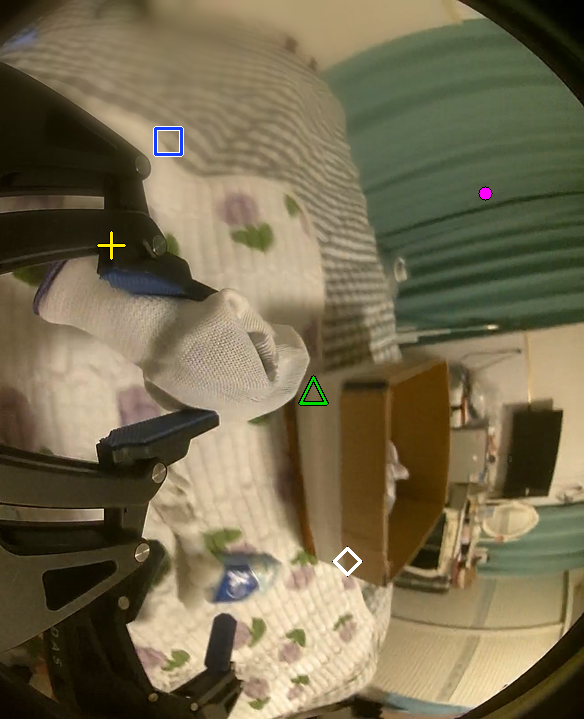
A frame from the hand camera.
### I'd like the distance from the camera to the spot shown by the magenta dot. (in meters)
~1.130 metres

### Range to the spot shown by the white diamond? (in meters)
~0.211 metres

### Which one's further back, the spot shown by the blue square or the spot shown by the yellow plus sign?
the spot shown by the blue square

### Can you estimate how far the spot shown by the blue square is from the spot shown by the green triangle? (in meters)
~0.243 metres

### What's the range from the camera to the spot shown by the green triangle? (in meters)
~0.225 metres

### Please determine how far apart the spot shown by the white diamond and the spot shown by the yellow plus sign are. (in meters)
~0.295 metres

